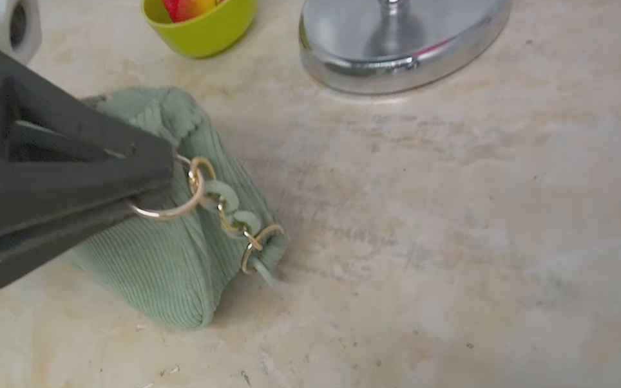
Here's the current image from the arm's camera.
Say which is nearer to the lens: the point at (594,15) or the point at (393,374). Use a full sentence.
Of the point at (393,374) and the point at (594,15), the one nearer the lens is the point at (393,374).
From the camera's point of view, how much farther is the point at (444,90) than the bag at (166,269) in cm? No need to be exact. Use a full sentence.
The additional distance from the camera to the point at (444,90), beyond the bag at (166,269), is 13 cm.
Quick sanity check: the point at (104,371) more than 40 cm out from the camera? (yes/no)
No
